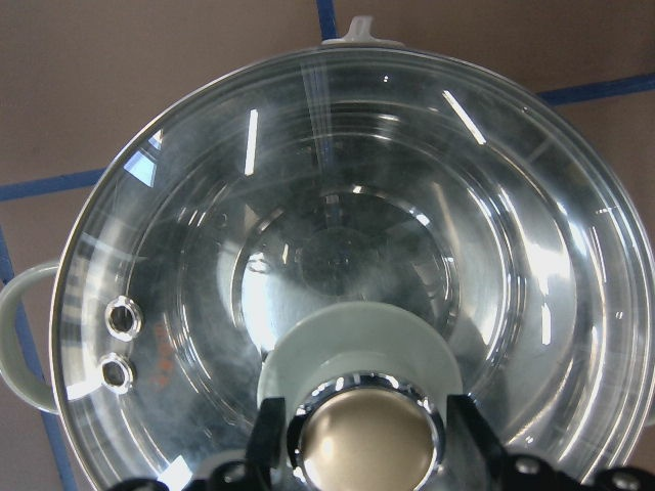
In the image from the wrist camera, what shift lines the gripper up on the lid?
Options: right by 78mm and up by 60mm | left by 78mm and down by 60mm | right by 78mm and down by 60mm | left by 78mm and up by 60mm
left by 78mm and up by 60mm

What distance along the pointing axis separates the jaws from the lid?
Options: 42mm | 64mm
64mm

